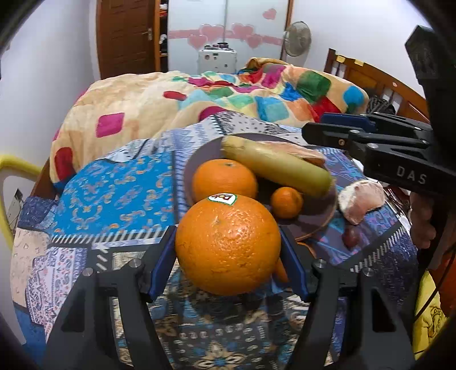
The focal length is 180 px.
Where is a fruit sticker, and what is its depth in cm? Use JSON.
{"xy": [222, 198], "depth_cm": 10.3}
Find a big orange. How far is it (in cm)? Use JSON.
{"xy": [228, 245], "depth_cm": 8.1}
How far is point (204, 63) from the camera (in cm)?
134.1
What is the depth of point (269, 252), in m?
0.09
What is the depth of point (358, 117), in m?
0.12
